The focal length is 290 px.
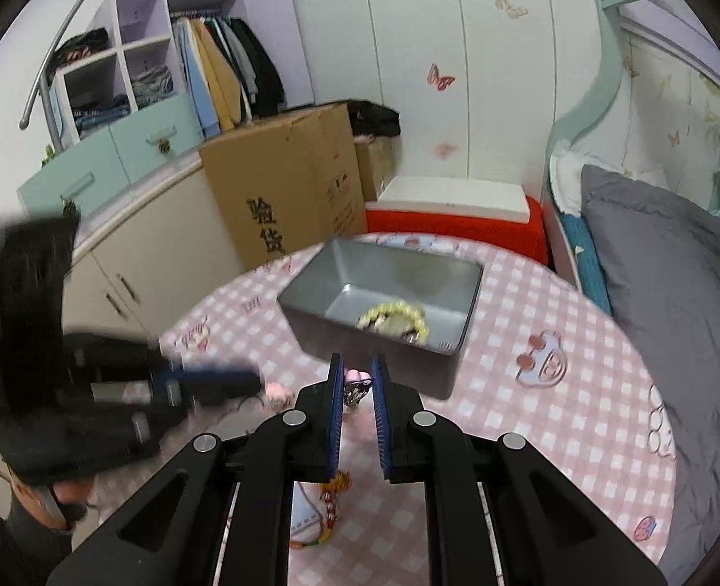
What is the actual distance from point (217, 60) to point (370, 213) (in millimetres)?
915

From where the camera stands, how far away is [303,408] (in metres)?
0.09

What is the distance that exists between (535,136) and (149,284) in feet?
5.25

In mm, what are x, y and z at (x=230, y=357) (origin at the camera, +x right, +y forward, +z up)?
(-129, 267, -64)

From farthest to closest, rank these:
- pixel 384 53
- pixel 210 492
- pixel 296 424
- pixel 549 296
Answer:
pixel 384 53, pixel 549 296, pixel 296 424, pixel 210 492

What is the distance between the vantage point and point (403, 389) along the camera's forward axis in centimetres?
9.6

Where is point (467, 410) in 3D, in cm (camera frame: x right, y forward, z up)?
(8.1, 19.7, -8.8)

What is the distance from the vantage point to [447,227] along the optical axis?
3.533ft

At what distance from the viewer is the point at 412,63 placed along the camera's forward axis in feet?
3.11

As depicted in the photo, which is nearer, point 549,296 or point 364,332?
point 364,332

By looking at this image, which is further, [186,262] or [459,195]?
[459,195]

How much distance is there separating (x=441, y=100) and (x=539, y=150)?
19.18 inches

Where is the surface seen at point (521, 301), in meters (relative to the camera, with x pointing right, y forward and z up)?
(0.162, 0.262, -0.009)

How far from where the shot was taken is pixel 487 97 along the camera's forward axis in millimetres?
943

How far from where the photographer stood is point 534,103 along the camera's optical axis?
0.86 meters

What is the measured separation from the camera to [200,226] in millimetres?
920

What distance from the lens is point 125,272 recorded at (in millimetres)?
675

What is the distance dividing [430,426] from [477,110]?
1328 mm

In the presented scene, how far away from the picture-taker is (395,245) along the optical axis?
0.813ft

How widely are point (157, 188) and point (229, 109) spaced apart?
42.9 centimetres

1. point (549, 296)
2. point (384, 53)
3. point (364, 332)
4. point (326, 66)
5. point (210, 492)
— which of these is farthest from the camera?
point (326, 66)

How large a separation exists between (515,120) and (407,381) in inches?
50.01
